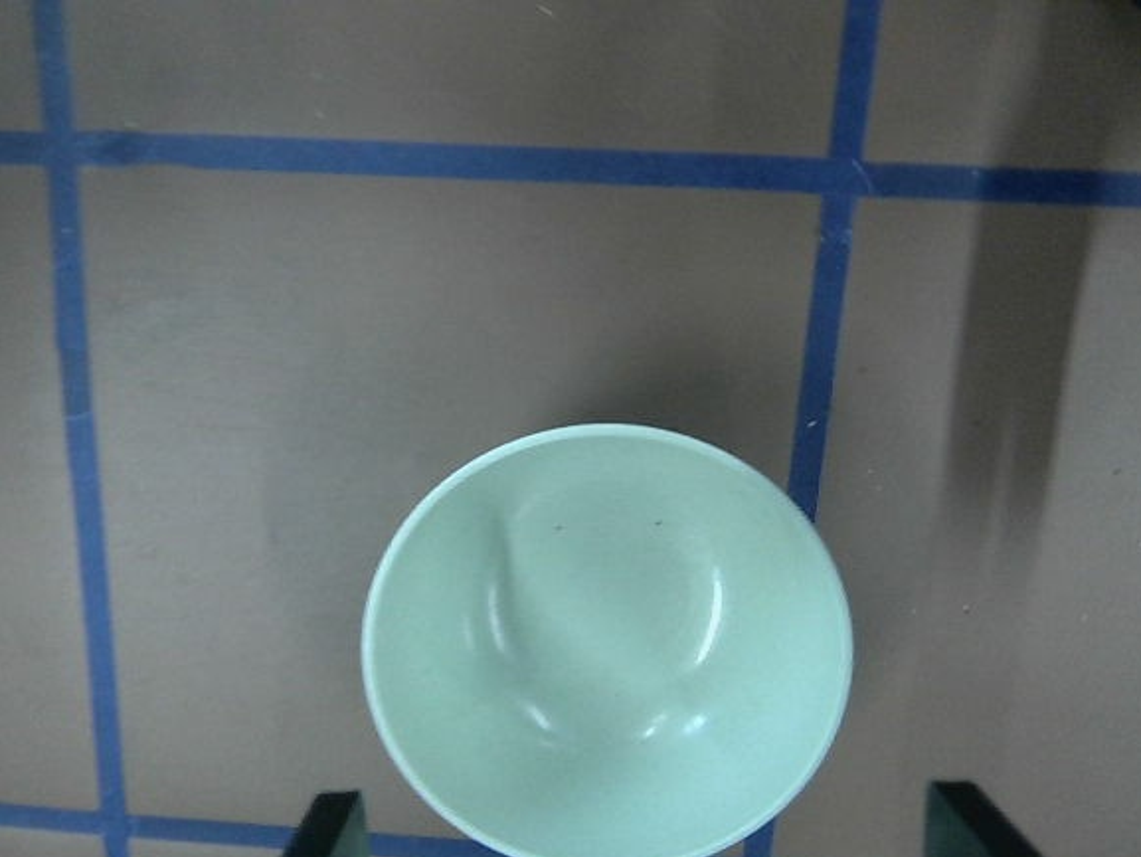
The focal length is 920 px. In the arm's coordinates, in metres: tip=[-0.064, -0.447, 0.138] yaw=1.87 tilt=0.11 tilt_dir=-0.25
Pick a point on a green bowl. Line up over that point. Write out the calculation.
Green bowl: pixel (610, 642)
Where the gripper would land: (636, 569)
Offset right in the image ~ -0.009 m
Offset up in the image ~ -0.026 m
Image right, in the arm's axes = (cos(yaw), sin(yaw)) = (cos(1.87), sin(1.87)) = (-0.295, 0.956)
Image up, in the arm's axes = (-sin(yaw), cos(yaw)) = (-0.956, -0.295)
Move = offset right * image right + offset up * image up = -0.009 * (-0.295, 0.956) + (-0.026) * (-0.956, -0.295) = (0.028, -0.001) m
Goal = tip + move = (-0.064, -0.447) + (0.028, -0.001) = (-0.036, -0.448) m
Length of the move = sqrt(0.028**2 + (-0.001)**2) = 0.028 m
Lined up already (within 0.02 m)? 0.028 >= 0.02, so no
